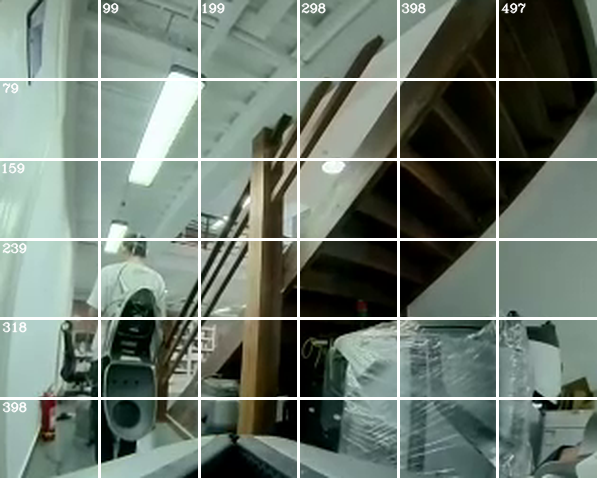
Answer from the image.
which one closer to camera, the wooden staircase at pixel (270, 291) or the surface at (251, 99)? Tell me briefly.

Looks like the wooden staircase at pixel (270, 291).

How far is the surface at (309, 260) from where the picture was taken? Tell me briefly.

I'd estimate 183 centimeters.

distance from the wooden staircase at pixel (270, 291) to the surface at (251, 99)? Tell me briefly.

161 centimeters

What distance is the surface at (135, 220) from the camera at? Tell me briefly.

Approximately 425 centimeters.

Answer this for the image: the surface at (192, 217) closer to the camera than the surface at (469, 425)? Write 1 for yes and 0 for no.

0

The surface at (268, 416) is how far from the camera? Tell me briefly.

Around 155 centimeters.

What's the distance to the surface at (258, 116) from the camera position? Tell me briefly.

It's 221 centimeters away.

